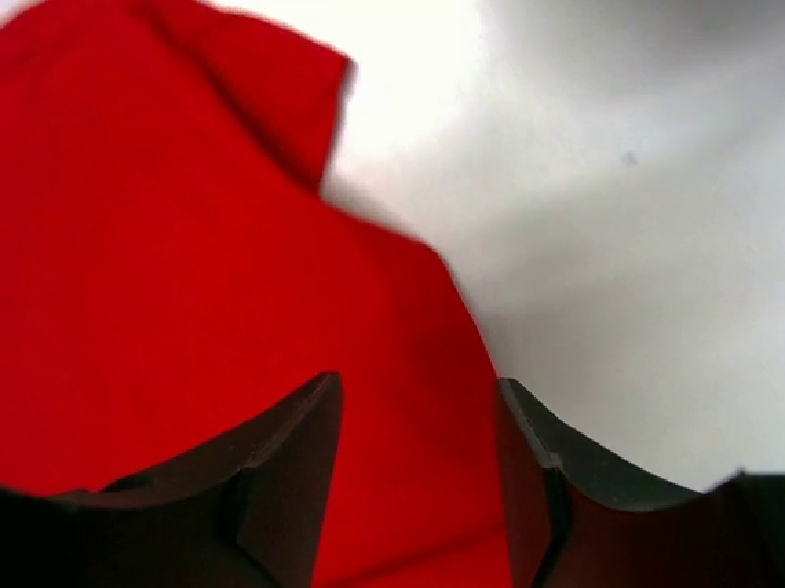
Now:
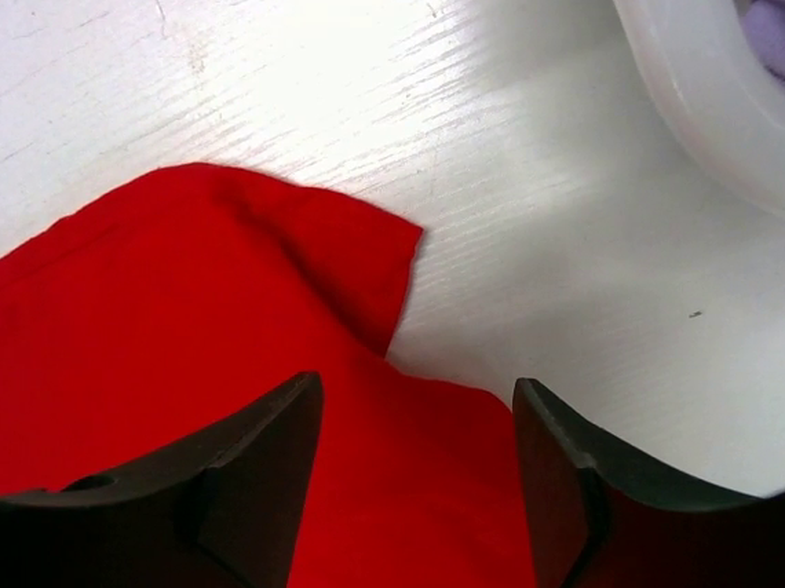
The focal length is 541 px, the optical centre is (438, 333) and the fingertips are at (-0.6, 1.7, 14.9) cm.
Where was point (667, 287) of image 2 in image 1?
[598, 125]
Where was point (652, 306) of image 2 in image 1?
[583, 146]
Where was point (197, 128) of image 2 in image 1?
out of view
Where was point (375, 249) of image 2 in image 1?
[302, 82]
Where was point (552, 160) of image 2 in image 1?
out of view
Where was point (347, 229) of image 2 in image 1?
[271, 58]
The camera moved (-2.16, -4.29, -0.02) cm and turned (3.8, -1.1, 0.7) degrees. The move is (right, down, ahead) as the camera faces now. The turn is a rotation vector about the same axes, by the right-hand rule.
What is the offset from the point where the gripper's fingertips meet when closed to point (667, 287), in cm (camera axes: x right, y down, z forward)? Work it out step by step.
Match in image 1: (598, 125)
Lens distortion: small
Without the rotation = (598, 125) rotated by (-3.8, 1.1, -0.7) degrees = (603, 162)
Shift in y = 162 - 287 = -125 px
Pixels from centre = 162 - 333 = -171 px
Depth = (focal length × move down - pixels from centre × move ahead) / shift = (541 × (-4.29) - (-171) × (-0.02)) / (-125) = (-2320.89 - 3.42) / (-125) = -2324.31 / (-125) = 18.6 cm
Right of the camera = (x - centre x) × depth / focal length = (667 - 438) × 18.6 / 541 = 7.9 cm
Down from the camera = (y - centre y) × depth / focal length = (287 - 333) × 18.6 / 541 = -1.6 cm
From the fingertips = (right, down, depth) - fingertips = (7.9, -1.6, 18.6) - (-0.6, 1.7, 14.9) = (8.5, -3.3, 3.7) cm
Between the fingers? no
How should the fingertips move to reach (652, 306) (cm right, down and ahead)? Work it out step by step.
Match in image 1: (583, 146)
Lens distortion: small
Without the rotation = (583, 146) rotated by (-3.8, 1.1, -0.7) degrees = (589, 183)
Shift in y = 183 - 306 = -123 px
Pixels from centre = 183 - 333 = -150 px
Depth = (focal length × move down - pixels from centre × move ahead) / shift = (541 × (-4.29) - (-150) × (-0.02)) / (-123) = (-2320.89 - 3) / (-123) = -2323.89 / (-123) = 18.9 cm
Right of the camera = (x - centre x) × depth / focal length = (652 - 438) × 18.9 / 541 = 7.5 cm
Down from the camera = (y - centre y) × depth / focal length = (306 - 333) × 18.9 / 541 = -0.9 cm
From the fingertips = (right, down, depth) - fingertips = (7.5, -0.9, 18.9) - (-0.6, 1.7, 14.9) = (8.1, -2.6, 4.0) cm
Between the fingers? no
